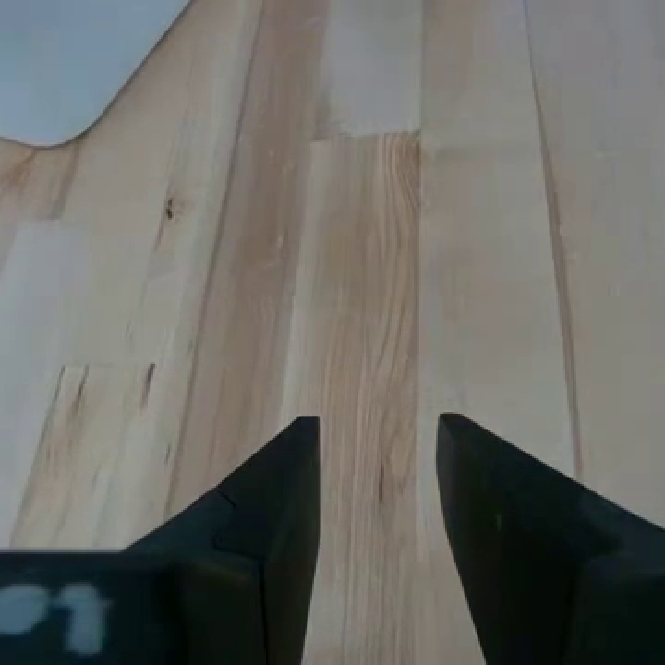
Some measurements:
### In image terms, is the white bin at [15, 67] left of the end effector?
Yes

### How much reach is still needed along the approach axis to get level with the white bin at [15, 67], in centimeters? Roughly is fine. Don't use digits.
Seventeen centimetres

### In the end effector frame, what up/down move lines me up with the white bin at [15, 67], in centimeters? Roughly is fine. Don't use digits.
Eight centimetres up

